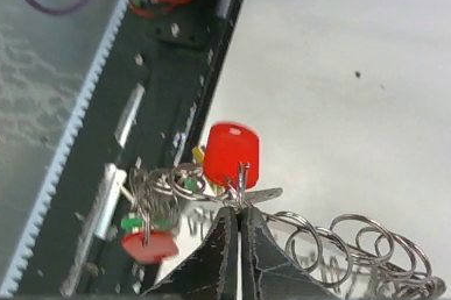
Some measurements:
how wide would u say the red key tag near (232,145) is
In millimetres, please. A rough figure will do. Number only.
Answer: 20
